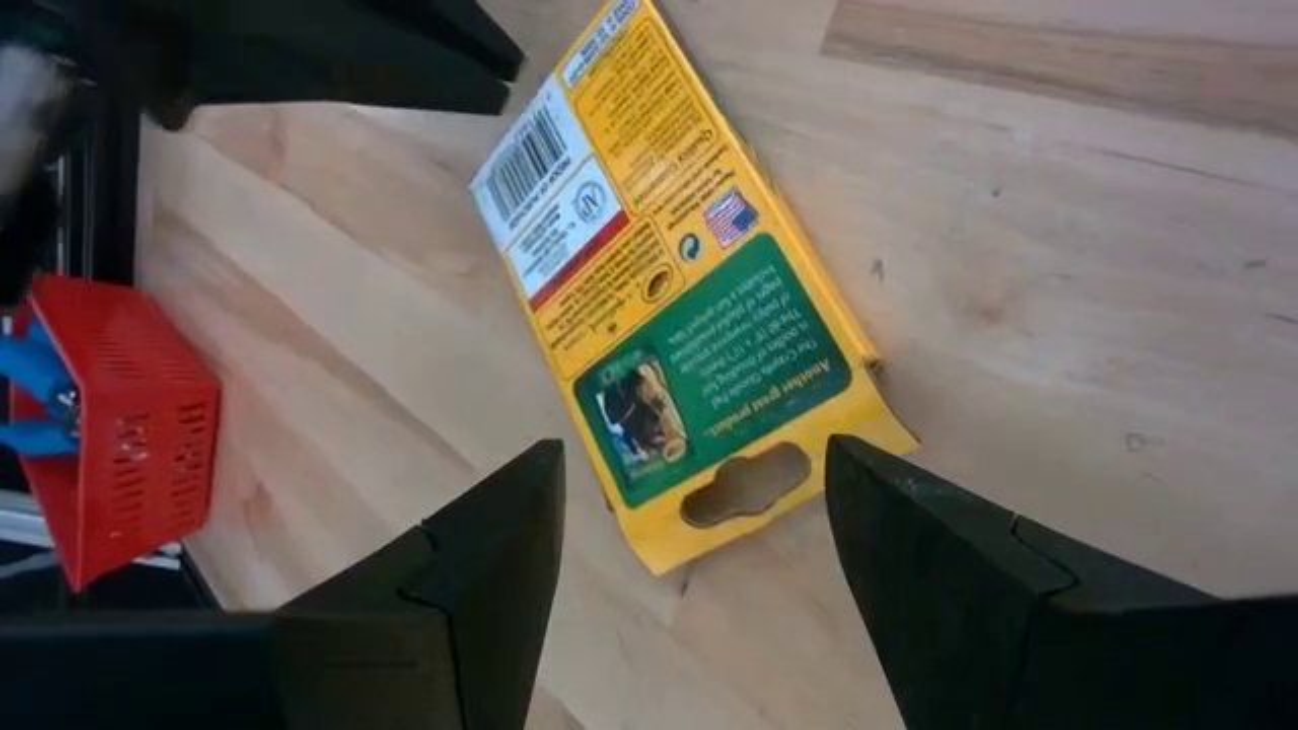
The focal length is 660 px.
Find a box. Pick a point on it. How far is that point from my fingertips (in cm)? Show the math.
Where the fingertips would meet: at (709, 473), depth ~ 10.9 cm
Box: at (710, 351), depth ~ 13.3 cm
Forward = object depth - fingertip depth = 13.3 - 10.9 = 2.4 cm
Right of the fingertips ~ 0.3 cm
Down from the fingertips ~ -2.0 cm
Distance = sqrt(forward**2 + right**2 + down**2) = sqrt(2.4**2 + 0.3**2 + (-2.0)**2) = 3.1 cm
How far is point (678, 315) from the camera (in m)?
0.138
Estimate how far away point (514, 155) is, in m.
0.165
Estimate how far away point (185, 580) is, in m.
0.386
